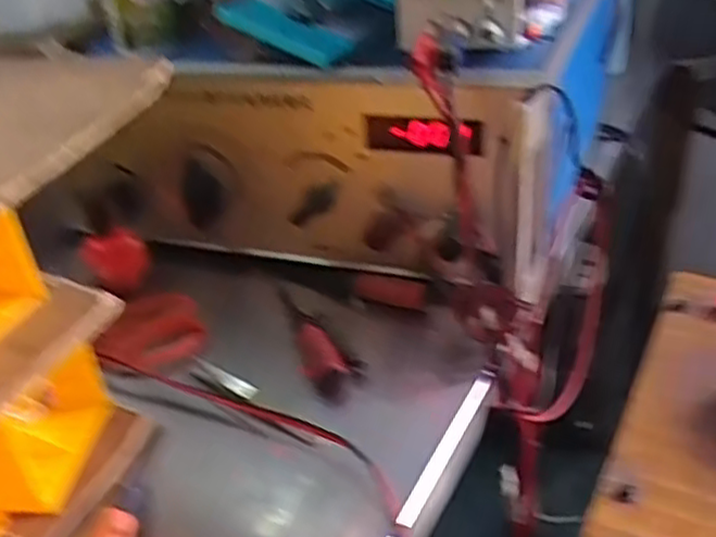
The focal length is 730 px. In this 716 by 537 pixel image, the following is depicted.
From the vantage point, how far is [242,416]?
16.86 inches

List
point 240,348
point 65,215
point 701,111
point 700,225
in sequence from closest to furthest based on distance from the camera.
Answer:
point 240,348
point 65,215
point 701,111
point 700,225

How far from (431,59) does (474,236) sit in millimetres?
105

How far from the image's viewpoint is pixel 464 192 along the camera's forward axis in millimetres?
438

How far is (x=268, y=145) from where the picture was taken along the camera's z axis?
0.52m

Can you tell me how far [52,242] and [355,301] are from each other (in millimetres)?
295

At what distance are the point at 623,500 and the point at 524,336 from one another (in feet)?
0.45

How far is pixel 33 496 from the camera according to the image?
0.37m

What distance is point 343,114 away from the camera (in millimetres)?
487

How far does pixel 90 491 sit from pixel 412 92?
0.29 m

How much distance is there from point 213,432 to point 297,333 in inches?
3.52

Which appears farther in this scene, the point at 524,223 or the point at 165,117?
the point at 165,117

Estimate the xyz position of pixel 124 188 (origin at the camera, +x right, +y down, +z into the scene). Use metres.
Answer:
(-0.187, -0.064, 0.589)

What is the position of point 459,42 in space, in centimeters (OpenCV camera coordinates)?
(6.3, -14.1, 45.9)

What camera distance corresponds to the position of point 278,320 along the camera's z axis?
51.3 centimetres

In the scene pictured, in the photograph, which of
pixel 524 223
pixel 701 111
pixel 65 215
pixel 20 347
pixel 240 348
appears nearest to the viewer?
pixel 20 347

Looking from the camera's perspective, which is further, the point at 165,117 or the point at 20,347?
the point at 165,117

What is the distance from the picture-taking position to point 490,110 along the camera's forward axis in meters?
0.44

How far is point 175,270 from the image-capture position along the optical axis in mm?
592

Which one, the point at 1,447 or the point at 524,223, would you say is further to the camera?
the point at 524,223

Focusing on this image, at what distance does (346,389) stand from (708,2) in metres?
0.81

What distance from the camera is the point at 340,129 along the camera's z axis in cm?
49.4

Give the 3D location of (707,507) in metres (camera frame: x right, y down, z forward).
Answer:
(0.233, 0.159, 0.490)
